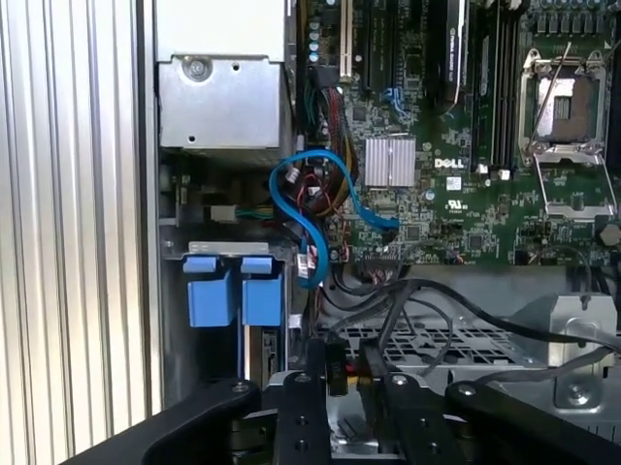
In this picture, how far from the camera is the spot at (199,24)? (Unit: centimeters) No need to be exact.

Close to 19 centimeters.

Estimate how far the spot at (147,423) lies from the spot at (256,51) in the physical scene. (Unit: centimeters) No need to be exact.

Best guess: 18 centimeters.

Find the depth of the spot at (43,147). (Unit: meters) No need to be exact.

Close to 0.36 meters.

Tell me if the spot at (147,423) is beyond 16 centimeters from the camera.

no

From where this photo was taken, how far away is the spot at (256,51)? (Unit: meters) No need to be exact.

Approximately 0.20 meters.

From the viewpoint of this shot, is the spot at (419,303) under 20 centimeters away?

no

